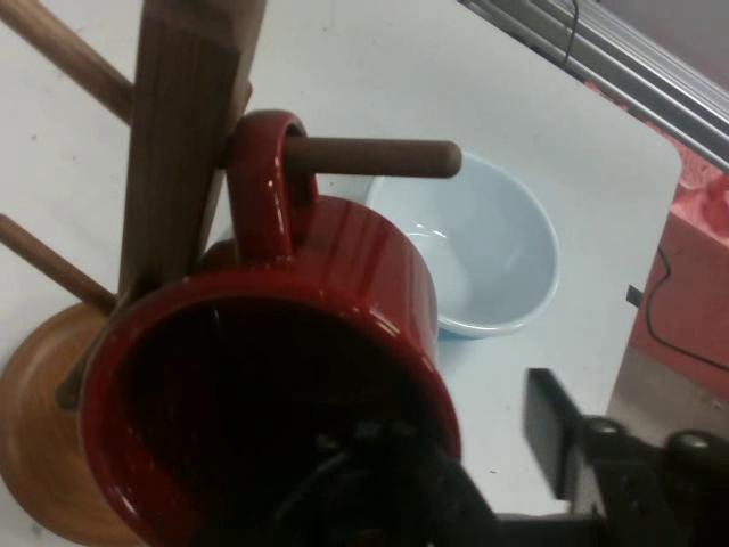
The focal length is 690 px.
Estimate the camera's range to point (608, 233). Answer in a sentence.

The picture puts point (608, 233) at a depth of 24.3in.

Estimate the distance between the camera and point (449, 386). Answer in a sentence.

Point (449, 386) is at a depth of 19.4in.

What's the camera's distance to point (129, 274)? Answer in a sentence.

The z-distance from the camera to point (129, 274) is 8.4in.

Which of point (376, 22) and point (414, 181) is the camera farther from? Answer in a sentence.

Looking at point (376, 22) and point (414, 181), the one further back is point (376, 22).

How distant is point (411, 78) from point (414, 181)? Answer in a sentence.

From point (414, 181) to point (411, 78) it is 6.3in.

